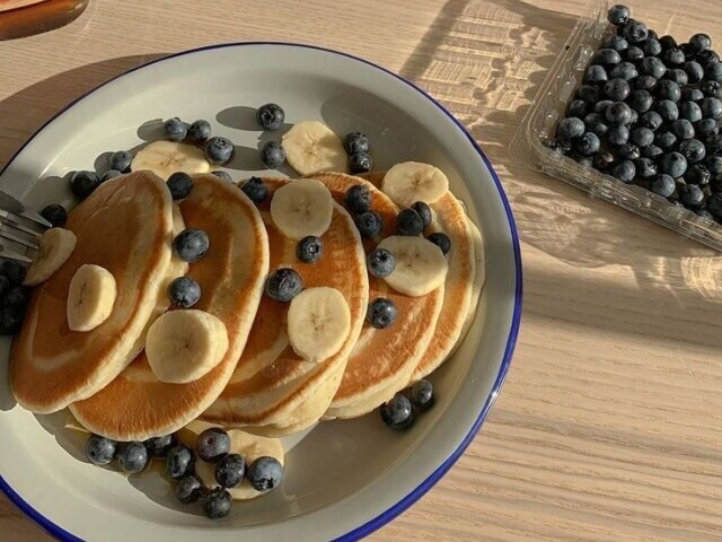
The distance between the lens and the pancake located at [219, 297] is forty-nine centimetres.
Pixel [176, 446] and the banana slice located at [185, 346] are six centimetres apart.
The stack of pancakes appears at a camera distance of forty-eight centimetres.
